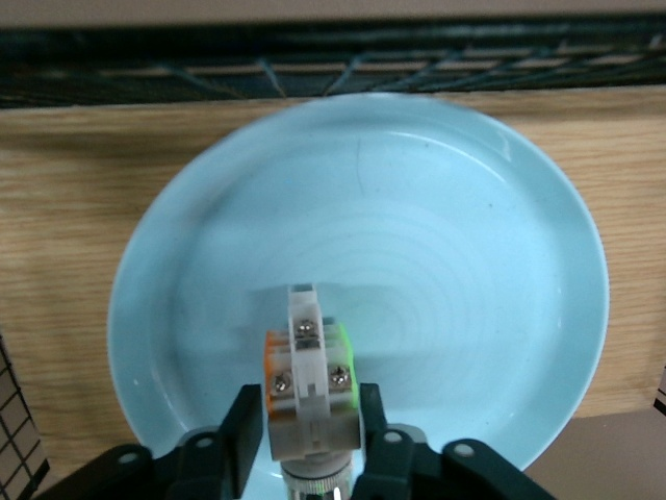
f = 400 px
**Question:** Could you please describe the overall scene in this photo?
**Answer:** A round, light blue plate rests on a surface with a wood-grain look, seen from above. A gripper with black and pale grey parts reaches in from the bottom edge, and dark wire mesh is visible along the top and at the lower left.

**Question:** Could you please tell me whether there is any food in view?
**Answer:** No, there isn't.

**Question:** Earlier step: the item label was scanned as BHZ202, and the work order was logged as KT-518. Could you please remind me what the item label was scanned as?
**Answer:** The item label was scanned as BHZ202.

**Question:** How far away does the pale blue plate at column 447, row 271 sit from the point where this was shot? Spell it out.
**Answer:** sixteen centimetres

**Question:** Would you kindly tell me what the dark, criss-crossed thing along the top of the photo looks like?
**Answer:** Wire mesh, perhaps a basket's side.

